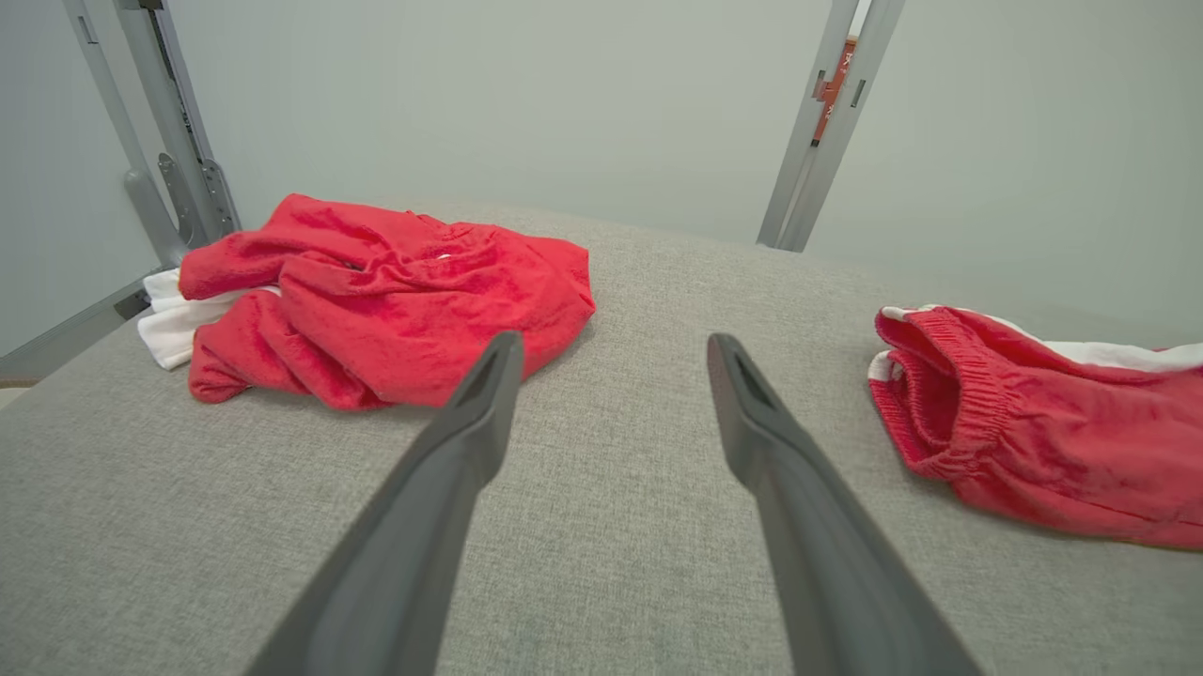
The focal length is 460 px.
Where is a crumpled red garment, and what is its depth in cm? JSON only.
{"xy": [395, 301], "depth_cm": 22.1}
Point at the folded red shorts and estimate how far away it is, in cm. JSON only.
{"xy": [1016, 450], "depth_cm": 19.4}
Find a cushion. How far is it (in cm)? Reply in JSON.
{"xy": [602, 526], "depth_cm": 19.1}
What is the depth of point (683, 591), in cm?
17.4
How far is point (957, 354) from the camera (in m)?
0.220
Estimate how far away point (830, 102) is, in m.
0.625
